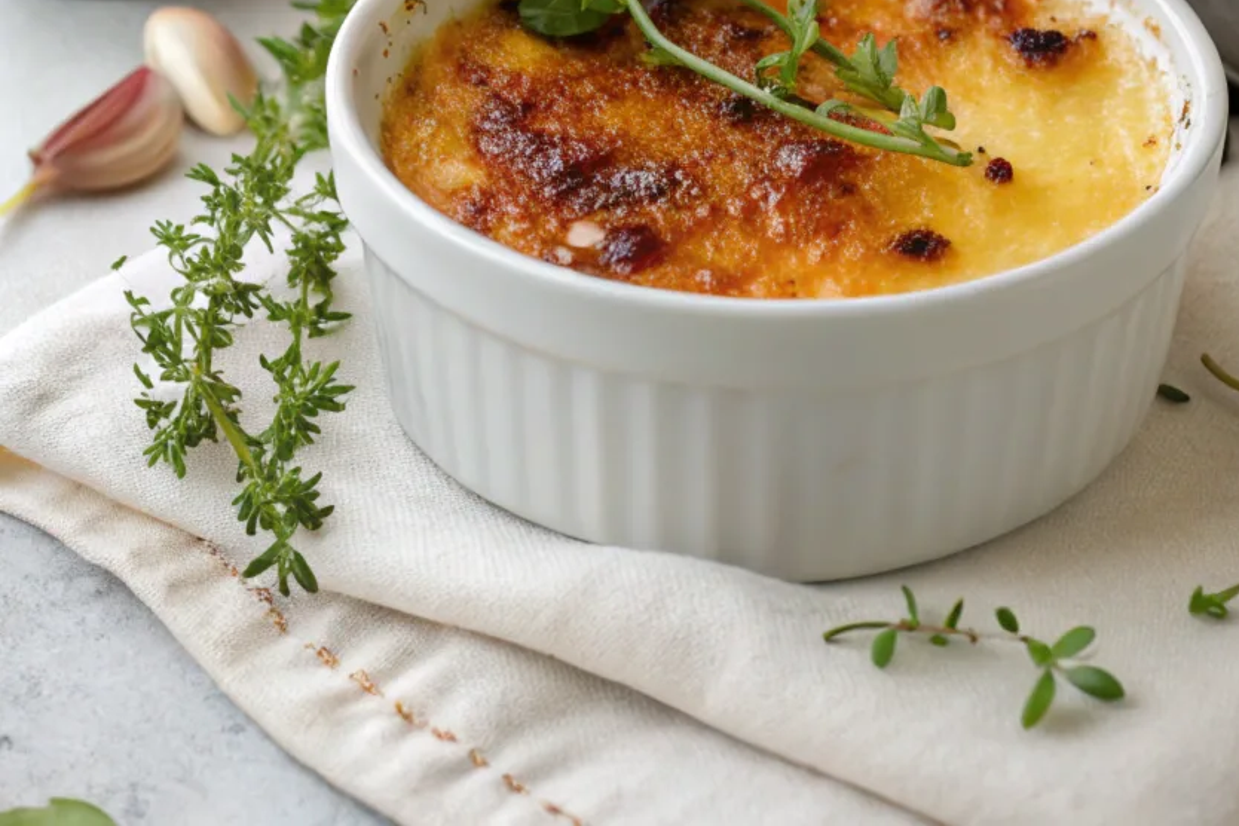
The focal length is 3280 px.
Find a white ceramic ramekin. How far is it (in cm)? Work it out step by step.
Pixel: (771, 372)
Endpoints: (370, 280), (1174, 311)
Apparent size = √((1174 − 370)² + (311 − 280)²) = 805 px
Actual size ≈ 9.4 cm
Depth = focal length × actual size ÷ apparent size = 3280 × 9.4 ÷ 805 = 38.3 cm
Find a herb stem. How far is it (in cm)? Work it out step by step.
Pixel: (764, 94)
Endpoints: (624, 3), (961, 165)
Apparent size = √((961 − 624)² + (165 − 3)²) = 374 px
Actual size ≈ 4.5 cm
Depth = focal length × actual size ÷ apparent size = 3280 × 4.5 ÷ 374 = 39.5 cm
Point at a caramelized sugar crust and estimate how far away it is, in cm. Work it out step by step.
Pixel: (765, 170)
Endpoints: (382, 144), (1166, 109)
Apparent size = √((1166 − 382)² + (144 − 109)²) = 785 px
Actual size ≈ 9.7 cm
Depth = focal length × actual size ÷ apparent size = 3280 × 9.7 ÷ 785 = 40.5 cm
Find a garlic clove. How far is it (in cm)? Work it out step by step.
Pixel: (201, 66)
Endpoints: (159, 8), (242, 127)
Apparent size = √((242 − 159)² + (127 − 8)²) = 145 px
Actual size ≈ 2.1 cm
Depth = focal length × actual size ÷ apparent size = 3280 × 2.1 ÷ 145 = 47.5 cm
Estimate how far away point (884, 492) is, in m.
0.382
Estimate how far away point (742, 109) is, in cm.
40.9
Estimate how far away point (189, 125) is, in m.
0.484
